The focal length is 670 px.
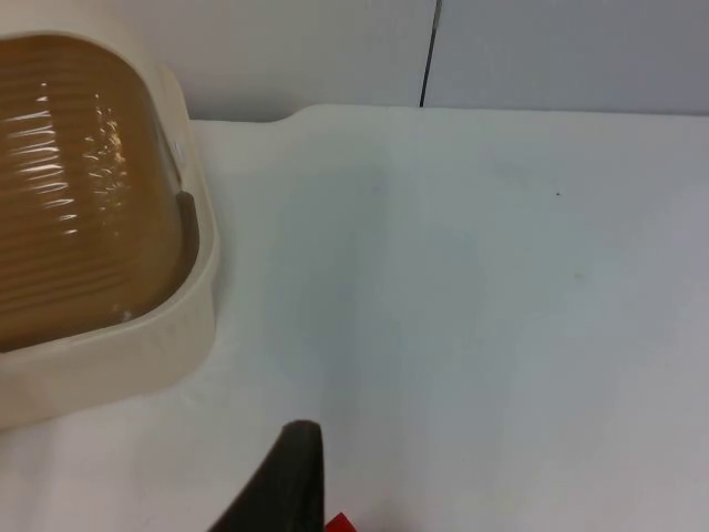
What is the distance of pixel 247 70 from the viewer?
675 mm

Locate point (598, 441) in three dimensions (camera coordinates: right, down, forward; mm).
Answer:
(190, 121, 527)

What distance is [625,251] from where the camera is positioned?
0.625m

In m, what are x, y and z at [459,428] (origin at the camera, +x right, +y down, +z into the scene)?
(0.083, 0.112, 0.527)

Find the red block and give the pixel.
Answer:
[340,523]

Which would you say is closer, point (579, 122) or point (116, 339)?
point (116, 339)

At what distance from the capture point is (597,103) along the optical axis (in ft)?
2.349

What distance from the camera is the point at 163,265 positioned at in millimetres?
429

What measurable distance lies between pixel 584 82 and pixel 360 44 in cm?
23.2

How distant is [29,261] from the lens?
389mm

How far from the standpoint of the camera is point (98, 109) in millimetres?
398

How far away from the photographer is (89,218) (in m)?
0.400

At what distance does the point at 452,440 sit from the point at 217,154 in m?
0.356

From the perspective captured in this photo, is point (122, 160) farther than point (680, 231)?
No

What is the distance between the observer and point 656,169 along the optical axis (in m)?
0.680

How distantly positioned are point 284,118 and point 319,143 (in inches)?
2.88

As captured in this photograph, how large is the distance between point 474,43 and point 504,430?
1.192 ft

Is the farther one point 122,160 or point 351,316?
point 351,316
